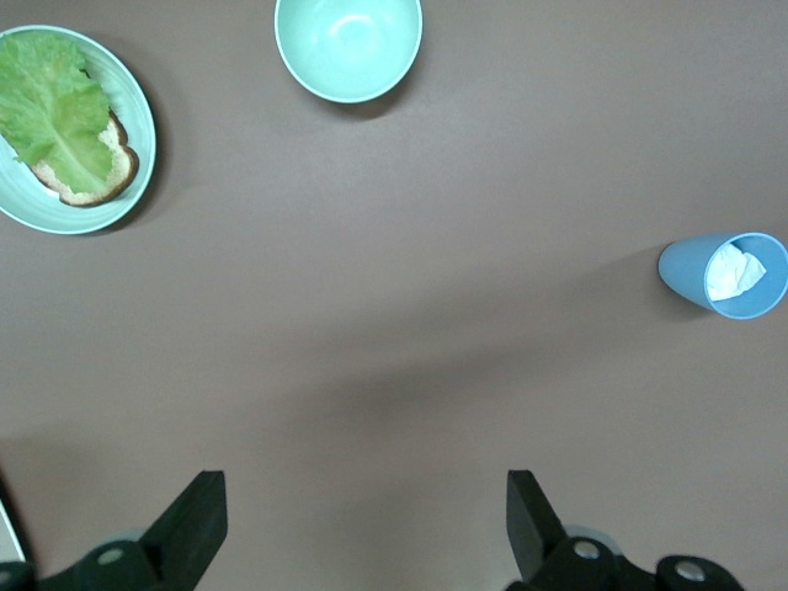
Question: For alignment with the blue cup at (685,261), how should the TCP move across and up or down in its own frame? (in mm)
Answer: right: 291 millimeters, then up: 74 millimeters

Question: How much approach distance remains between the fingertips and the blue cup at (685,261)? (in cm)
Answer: approximately 30.8 centimeters

